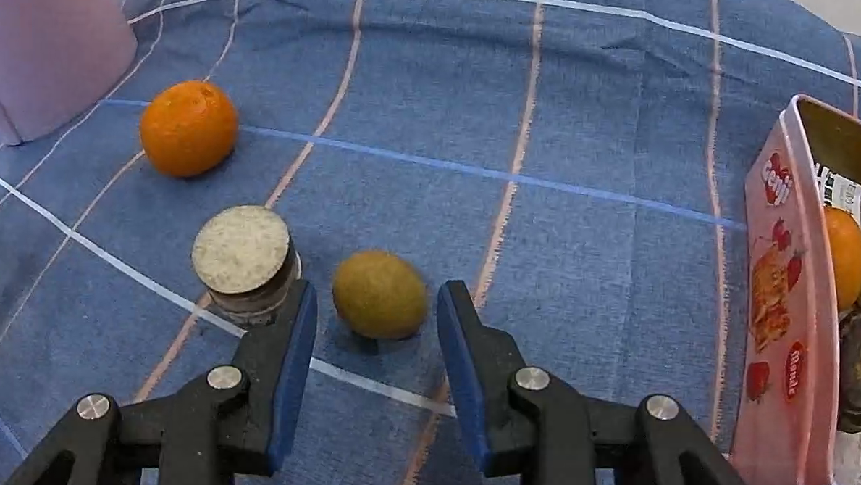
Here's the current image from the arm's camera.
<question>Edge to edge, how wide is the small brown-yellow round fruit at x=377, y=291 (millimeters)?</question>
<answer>26 millimeters.</answer>
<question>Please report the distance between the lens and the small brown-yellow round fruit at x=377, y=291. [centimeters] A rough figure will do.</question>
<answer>12 centimeters.</answer>
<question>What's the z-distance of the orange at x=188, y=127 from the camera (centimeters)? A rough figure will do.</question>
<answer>18 centimeters.</answer>
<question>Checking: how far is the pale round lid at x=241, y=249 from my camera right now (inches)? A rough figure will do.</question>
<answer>5 inches.</answer>
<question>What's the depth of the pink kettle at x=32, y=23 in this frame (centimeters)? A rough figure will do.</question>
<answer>21 centimeters.</answer>
